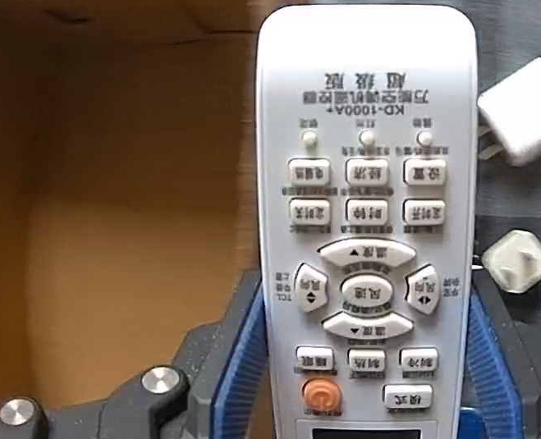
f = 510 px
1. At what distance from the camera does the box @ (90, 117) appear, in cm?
About 33.2 cm.
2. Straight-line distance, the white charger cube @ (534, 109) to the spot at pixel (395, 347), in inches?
About 7.5 in.
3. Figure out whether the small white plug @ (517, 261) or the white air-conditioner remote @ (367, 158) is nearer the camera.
The white air-conditioner remote.
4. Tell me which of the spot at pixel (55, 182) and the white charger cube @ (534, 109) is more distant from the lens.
The spot at pixel (55, 182).
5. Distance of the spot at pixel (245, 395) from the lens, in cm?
About 9.4 cm.
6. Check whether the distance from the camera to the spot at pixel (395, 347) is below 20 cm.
Yes.
